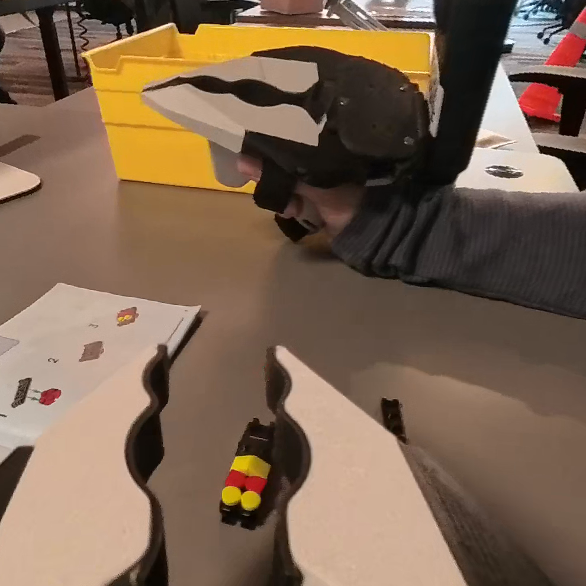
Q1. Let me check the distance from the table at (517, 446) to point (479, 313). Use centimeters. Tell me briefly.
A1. About 11.4cm, straight-line.

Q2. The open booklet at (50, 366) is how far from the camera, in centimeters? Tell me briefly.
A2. 23.3cm.

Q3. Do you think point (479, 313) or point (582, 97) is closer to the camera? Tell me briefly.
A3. Looks like point (479, 313).

